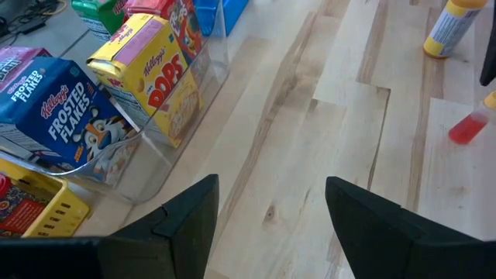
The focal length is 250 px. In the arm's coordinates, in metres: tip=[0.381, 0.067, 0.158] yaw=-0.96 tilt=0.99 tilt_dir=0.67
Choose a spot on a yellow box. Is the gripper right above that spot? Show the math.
Yellow box: at (138, 66)
Going straight down, the gripper lands at: (276, 259)
Error right in the image ≈ -0.107 m
Error up in the image ≈ 0.128 m
Image right, in the arm's axes = (cos(yaw), sin(yaw)) = (cos(-0.96), sin(-0.96)) = (0.574, -0.819)
Image up, in the arm's axes = (-sin(yaw), cos(yaw)) = (0.819, 0.574)
Move = error right × image right + error up × image up = -0.107 × (0.574, -0.819) + 0.128 × (0.819, 0.574) = (0.043, 0.161) m
Target = tip + move = (0.381, 0.067) + (0.043, 0.161) = (0.424, 0.228) m
Distance to move = √(0.043² + 0.161²) = 0.167 m
Lined up (within 0.02 m)? 0.167 ≥ 0.02, so no
